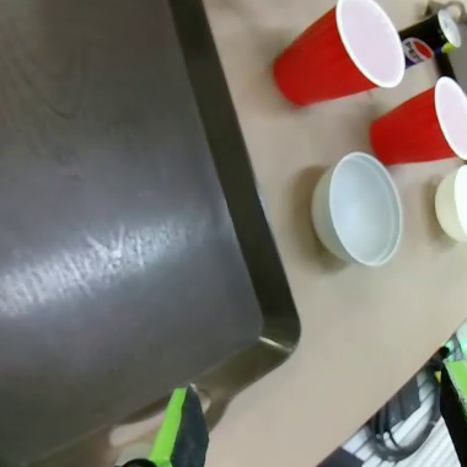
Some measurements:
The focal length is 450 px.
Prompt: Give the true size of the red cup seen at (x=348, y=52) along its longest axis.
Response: 12.5 centimeters

